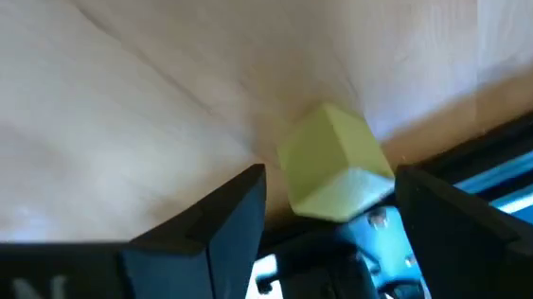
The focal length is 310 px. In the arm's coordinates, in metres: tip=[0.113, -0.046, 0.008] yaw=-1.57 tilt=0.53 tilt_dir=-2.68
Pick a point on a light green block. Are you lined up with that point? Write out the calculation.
Light green block: pixel (333, 161)
Where the gripper would land: (331, 181)
Offset right in the picture ~ 0.000 m
Offset up in the picture ~ 0.012 m
Picture right, in the arm's axes = (cos(yaw), sin(yaw)) = (cos(-1.57), sin(-1.57)) = (0.001, -1.000)
Picture up, in the arm's axes = (-sin(yaw), cos(yaw)) = (1.000, 0.001)
Move = offset right * picture right + offset up * picture up = 0.000 * (0.001, -1.000) + 0.012 * (1.000, 0.001) = (0.012, 0.000) m
Goal = tip + move = (0.113, -0.046) + (0.012, 0.000) = (0.125, -0.046) m
Length of the move = sqrt(0.012**2 + 0.000**2) = 0.012 m
Lined up (within 0.02 m)? 0.012 < 0.02, so yes
